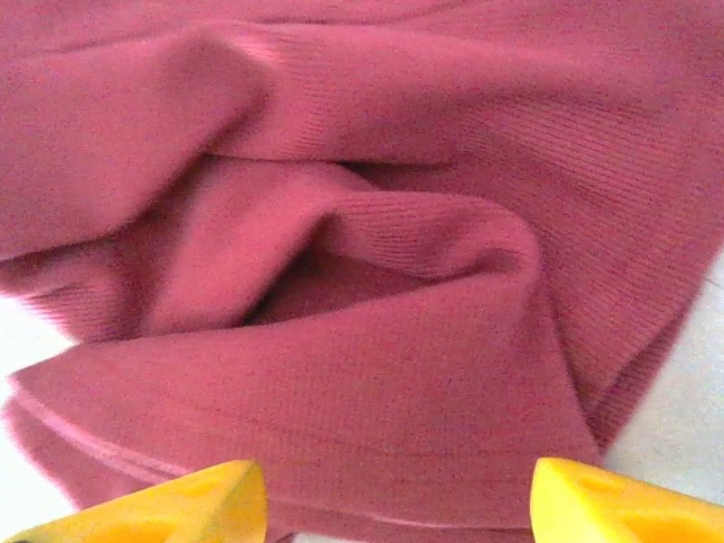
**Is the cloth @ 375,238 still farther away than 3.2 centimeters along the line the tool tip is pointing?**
Yes.

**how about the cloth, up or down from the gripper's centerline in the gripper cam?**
Up.

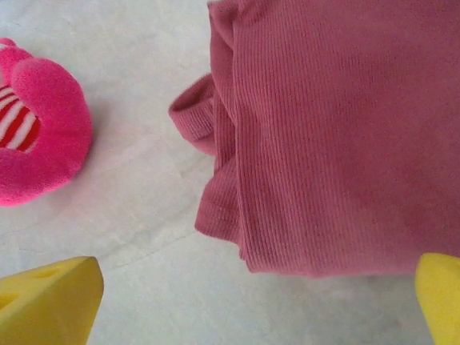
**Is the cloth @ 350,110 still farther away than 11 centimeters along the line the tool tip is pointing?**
No.

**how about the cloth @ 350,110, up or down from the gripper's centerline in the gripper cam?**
Up.

